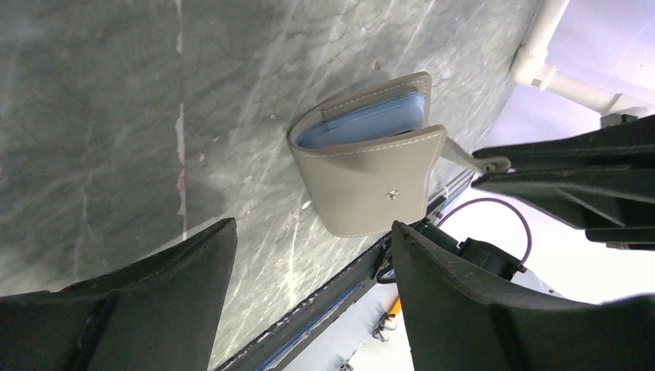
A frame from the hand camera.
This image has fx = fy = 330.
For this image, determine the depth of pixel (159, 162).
Roughly 11.8 cm.

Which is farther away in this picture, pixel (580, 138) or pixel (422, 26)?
Pixel (422, 26).

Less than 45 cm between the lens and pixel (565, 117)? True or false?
False.

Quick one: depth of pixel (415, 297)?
Roughly 11.1 cm.

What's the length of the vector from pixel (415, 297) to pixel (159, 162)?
Roughly 10.0 cm.

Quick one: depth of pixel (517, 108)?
Roughly 62.1 cm.

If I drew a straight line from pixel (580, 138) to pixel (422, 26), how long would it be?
Roughly 11.0 cm.

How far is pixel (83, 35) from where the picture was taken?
Roughly 8.2 cm.

